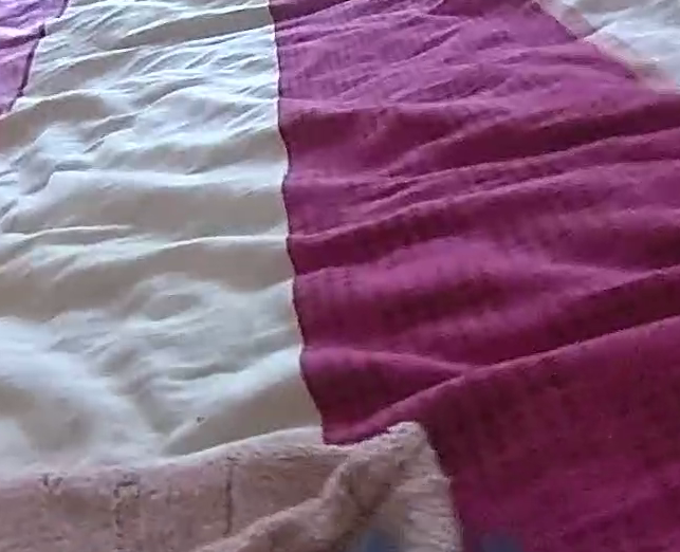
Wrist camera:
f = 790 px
Q1. Please tell me the depth of the bedspread located at (528,235) as seen from the camera.
A1. 25.2 centimeters

Q2. Find which of the point at (90,332) and the point at (404,424) lies farther from the camera.
A2. The point at (90,332)

Q3. Please identify which of the point at (666,393) and the point at (193,136) is nearest the camera.
A3. The point at (666,393)

Q4. Which one is closer to the lens, the point at (427,66) or the point at (145,536), in this image?
A4. The point at (145,536)

Q5. The point at (177,169) is how far from the camera?
A5. 42.3 centimeters

Q6. Distance from the point at (90,332) to the bedspread located at (528,235)?
A6. 17.3 centimeters

